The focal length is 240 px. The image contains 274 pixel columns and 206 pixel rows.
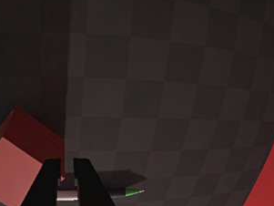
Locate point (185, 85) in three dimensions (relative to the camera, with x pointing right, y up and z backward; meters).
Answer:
(0.042, 0.015, -0.207)

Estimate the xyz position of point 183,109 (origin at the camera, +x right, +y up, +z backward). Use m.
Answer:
(0.042, -0.006, -0.216)

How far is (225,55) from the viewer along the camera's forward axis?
0.684ft

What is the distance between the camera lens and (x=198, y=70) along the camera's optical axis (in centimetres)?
20.6

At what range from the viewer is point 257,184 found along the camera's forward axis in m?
0.41

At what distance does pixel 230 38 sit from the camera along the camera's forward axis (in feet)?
0.67

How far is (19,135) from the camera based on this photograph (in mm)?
144

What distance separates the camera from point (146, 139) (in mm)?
218

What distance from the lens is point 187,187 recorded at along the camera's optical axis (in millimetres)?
258

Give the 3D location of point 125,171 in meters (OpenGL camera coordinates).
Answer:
(-0.009, -0.066, -0.226)

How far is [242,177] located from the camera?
0.926ft

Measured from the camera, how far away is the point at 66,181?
212 millimetres
